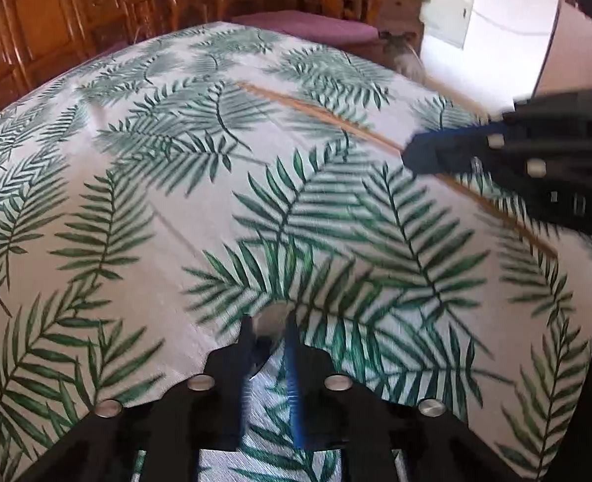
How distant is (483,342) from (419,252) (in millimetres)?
64

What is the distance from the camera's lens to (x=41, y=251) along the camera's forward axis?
0.501 feet

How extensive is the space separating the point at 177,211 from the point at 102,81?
342 millimetres

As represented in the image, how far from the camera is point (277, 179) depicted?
0.199m

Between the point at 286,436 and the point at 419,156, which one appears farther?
the point at 419,156

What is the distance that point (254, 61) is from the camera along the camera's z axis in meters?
0.351

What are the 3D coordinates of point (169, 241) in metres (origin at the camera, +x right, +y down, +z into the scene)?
(-0.072, 0.000, 0.164)

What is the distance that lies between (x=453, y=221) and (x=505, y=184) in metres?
0.100

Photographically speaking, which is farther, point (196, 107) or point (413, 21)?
point (413, 21)

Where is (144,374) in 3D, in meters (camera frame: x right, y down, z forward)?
(-0.068, 0.061, 0.116)

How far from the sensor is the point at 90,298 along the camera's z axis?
0.137 m

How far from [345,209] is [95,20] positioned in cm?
123.7

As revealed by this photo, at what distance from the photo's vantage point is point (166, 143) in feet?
0.737

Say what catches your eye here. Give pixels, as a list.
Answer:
- chopstick (309, 109)

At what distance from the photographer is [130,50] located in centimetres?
44.0

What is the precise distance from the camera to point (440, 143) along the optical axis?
0.384 feet

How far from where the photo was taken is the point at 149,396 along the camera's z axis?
4.34 inches

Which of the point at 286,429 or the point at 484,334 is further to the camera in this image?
the point at 484,334
